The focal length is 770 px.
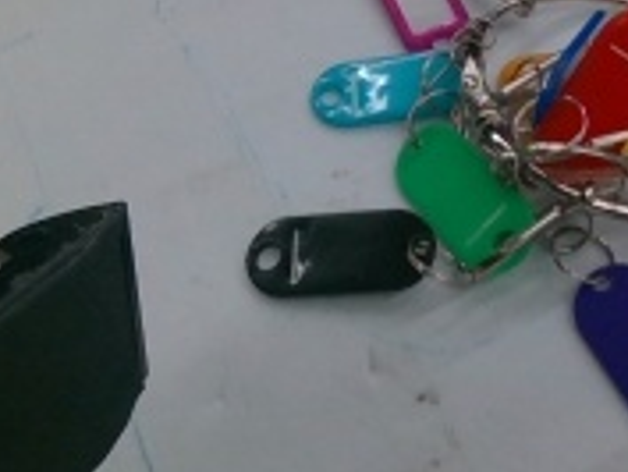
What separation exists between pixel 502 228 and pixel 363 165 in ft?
0.155

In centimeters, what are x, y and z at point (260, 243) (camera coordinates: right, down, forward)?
(-1.3, 0.2, 20.1)

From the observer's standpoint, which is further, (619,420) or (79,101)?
(79,101)

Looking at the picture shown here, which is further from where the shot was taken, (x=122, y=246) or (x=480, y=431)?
(x=480, y=431)

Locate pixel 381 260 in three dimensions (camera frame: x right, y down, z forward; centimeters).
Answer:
(1.7, 0.6, 18.8)

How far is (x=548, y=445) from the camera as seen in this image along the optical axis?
0.168 meters

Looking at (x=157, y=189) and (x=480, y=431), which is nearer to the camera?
(x=480, y=431)

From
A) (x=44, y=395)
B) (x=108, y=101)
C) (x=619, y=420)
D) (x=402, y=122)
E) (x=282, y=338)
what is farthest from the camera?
(x=108, y=101)

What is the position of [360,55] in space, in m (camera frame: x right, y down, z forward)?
(0.015, -0.055, 0.233)

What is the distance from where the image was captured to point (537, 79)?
7.61 inches

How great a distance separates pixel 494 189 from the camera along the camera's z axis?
0.611 ft

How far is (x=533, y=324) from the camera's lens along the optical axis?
18.2 centimetres

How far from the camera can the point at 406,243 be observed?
0.188 meters

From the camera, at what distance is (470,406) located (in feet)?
0.575

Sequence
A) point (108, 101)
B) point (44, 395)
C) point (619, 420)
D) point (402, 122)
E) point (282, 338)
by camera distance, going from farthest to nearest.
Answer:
point (108, 101) → point (402, 122) → point (282, 338) → point (619, 420) → point (44, 395)

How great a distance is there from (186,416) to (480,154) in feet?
0.308

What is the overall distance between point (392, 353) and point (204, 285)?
2.04 inches

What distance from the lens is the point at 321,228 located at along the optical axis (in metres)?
0.196

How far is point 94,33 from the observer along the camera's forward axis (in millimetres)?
256

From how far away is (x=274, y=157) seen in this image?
0.219 metres

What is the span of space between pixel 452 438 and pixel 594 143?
0.251 ft

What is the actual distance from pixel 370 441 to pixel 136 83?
13.2 cm

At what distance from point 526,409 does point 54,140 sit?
0.504 feet
